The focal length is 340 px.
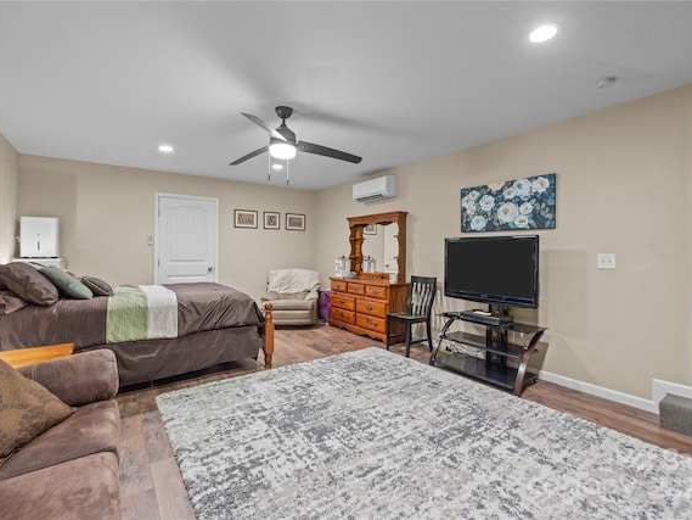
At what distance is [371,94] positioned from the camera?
268 centimetres

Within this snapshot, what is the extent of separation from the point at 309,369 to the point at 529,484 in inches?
84.5

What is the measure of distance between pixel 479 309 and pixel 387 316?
1.07 metres

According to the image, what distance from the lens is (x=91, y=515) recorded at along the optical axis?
979 mm

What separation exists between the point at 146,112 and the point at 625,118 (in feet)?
13.3

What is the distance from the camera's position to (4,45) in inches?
83.1

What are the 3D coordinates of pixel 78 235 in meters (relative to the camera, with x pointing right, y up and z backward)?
(-3.60, 0.33, -4.72)

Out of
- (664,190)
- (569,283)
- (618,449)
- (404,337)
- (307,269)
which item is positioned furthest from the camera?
(307,269)

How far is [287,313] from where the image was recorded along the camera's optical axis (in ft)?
17.7

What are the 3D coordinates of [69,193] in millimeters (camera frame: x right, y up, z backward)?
(-3666, 890, -4657)

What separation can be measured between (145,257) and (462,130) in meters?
4.69

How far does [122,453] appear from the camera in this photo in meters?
2.06

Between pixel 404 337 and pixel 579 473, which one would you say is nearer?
pixel 579 473

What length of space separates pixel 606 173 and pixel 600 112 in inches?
20.8

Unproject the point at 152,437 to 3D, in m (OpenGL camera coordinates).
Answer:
(-1.24, -1.14, -2.24)

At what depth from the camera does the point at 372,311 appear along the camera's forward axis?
477 centimetres

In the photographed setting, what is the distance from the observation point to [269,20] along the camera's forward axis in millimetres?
1851

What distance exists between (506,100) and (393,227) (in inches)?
97.4

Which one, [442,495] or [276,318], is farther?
[276,318]

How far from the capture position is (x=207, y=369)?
11.6 ft

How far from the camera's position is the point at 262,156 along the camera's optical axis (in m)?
4.44

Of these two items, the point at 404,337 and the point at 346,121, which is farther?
the point at 404,337

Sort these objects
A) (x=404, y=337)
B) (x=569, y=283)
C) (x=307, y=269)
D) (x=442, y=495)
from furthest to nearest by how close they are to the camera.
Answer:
(x=307, y=269)
(x=404, y=337)
(x=569, y=283)
(x=442, y=495)
